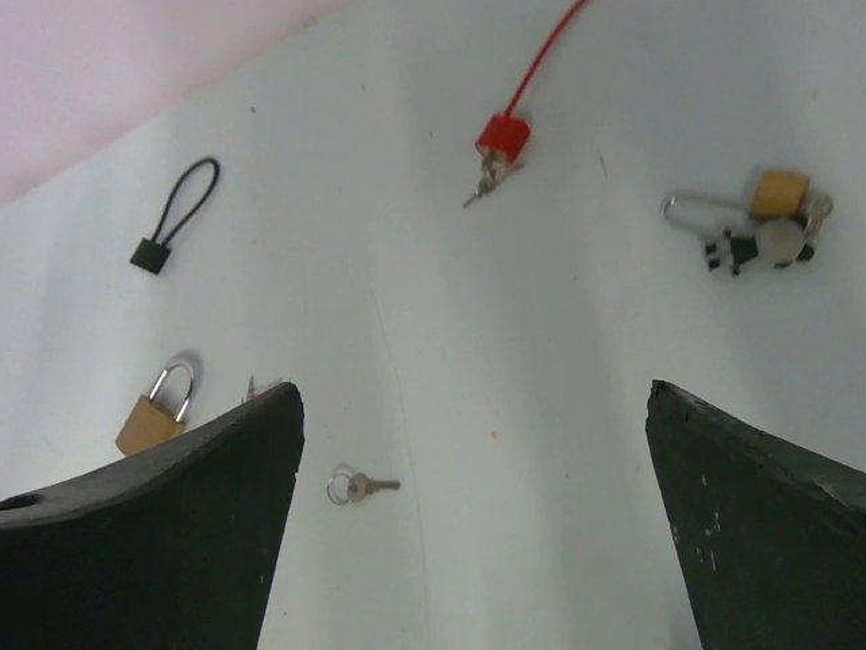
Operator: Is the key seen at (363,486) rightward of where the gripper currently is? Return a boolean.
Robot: false
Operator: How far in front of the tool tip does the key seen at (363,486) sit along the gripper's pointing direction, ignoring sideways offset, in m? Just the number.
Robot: 0.10
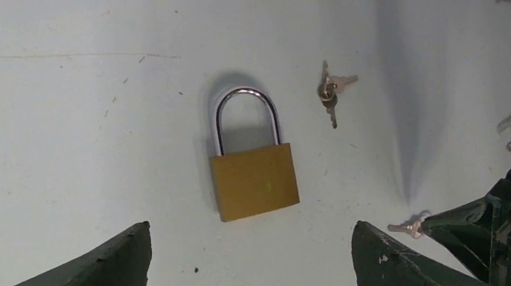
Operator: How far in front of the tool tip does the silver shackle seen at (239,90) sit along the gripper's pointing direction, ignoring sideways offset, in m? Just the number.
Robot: 0.17
